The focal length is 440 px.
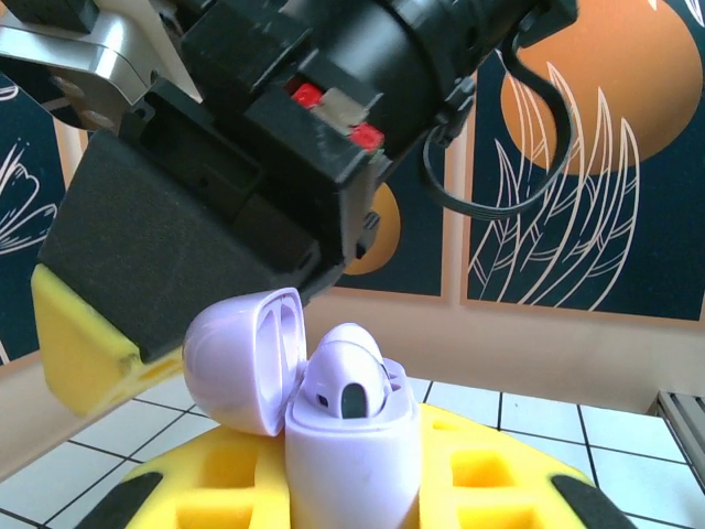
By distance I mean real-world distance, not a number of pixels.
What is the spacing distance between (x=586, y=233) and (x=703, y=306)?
177mm

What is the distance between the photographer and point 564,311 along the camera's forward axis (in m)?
0.644

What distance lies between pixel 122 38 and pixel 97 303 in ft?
0.270

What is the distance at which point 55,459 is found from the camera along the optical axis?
0.502 m

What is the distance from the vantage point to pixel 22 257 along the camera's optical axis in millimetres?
503

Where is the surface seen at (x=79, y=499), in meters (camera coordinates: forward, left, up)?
(0.441, 0.276, -0.238)

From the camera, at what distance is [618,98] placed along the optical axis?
0.559 meters

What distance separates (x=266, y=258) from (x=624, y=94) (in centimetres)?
62.8

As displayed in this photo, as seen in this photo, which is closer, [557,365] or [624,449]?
[624,449]

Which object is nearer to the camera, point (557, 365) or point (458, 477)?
point (458, 477)

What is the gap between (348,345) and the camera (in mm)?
67

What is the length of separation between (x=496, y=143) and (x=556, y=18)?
0.507 meters

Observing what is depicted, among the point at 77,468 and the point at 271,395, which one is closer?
the point at 271,395

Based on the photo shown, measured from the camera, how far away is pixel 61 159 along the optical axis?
1.770 ft

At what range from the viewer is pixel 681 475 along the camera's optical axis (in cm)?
46.1

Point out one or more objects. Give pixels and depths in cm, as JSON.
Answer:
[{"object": "case", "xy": [353, 463], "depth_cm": 5.9}, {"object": "lilac earbud", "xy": [345, 379], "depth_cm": 6.3}]

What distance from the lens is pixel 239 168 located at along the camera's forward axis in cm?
11.0

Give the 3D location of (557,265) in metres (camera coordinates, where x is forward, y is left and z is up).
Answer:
(0.633, -0.303, 0.003)
